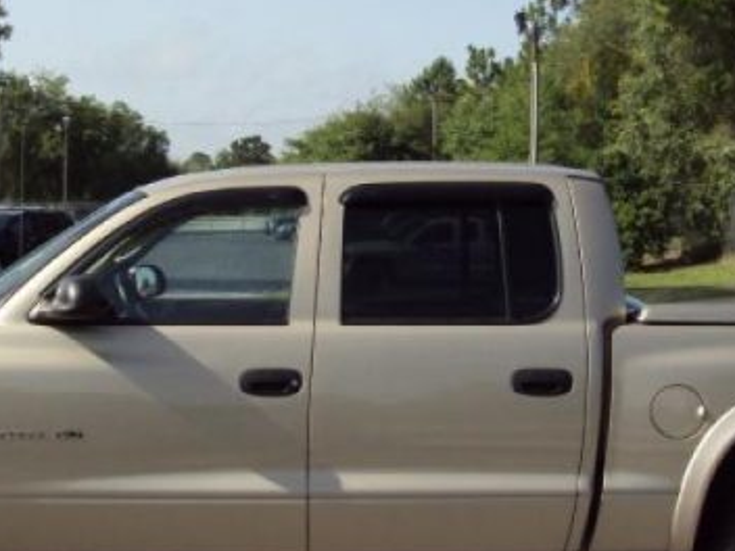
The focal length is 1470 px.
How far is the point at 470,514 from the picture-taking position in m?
5.21

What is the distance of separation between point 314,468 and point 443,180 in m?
1.18

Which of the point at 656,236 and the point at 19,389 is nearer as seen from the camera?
the point at 19,389

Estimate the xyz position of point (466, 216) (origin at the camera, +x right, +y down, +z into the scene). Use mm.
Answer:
(370, -223, 5466)

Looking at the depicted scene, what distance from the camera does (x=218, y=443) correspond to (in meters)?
5.20

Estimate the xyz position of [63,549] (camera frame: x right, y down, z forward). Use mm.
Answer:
(-1078, 971, 5292)

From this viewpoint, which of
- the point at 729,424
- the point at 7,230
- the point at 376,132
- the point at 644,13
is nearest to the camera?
the point at 729,424

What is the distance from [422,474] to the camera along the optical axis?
520 centimetres

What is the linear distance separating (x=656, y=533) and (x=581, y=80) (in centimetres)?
5022

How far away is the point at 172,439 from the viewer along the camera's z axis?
521 centimetres

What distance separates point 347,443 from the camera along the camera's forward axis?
520cm

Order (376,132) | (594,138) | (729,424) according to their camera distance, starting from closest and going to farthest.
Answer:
(729,424) < (594,138) < (376,132)

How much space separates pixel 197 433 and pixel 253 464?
0.74 feet

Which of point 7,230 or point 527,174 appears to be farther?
point 7,230

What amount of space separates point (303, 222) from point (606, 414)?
1.29 meters

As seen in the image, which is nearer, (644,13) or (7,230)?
(7,230)

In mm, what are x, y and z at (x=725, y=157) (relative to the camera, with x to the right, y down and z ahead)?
(9230, -3041, 37649)

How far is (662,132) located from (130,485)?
1382 inches

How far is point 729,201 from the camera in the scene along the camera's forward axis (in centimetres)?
3604

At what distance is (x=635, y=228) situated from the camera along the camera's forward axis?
34.7 metres

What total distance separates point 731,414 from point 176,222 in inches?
83.9

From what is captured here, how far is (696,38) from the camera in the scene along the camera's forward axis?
3997 cm

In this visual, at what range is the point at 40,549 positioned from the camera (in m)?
5.30
